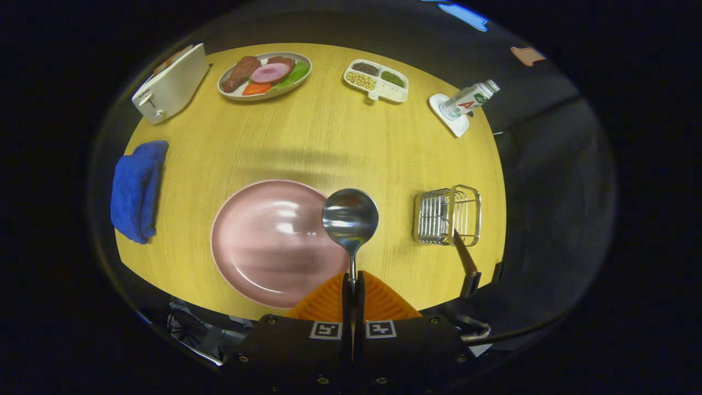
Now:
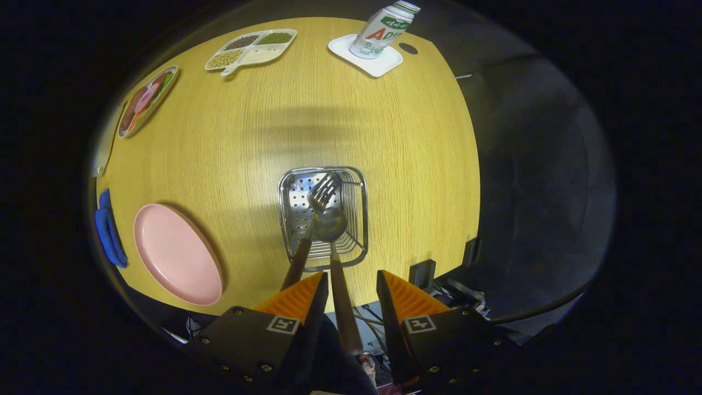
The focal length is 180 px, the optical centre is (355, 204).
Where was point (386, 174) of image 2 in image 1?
[462, 206]
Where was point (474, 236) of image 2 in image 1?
[500, 260]
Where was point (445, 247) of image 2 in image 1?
[483, 266]
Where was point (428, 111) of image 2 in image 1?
[481, 166]
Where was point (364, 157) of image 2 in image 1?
hidden
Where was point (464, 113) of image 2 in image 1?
[499, 169]
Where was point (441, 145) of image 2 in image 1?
[487, 191]
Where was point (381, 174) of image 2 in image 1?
[460, 206]
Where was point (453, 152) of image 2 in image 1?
[493, 197]
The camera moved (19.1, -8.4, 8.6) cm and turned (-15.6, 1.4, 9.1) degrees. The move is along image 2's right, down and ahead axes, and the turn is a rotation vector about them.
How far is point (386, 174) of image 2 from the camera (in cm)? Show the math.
Match in image 1: (462, 206)
Lens distortion: too large to triangulate
Depth ≈ 29.3 cm
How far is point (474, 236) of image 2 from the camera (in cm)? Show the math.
Match in image 1: (500, 260)
Lens distortion: too large to triangulate
Depth ≈ 42.1 cm
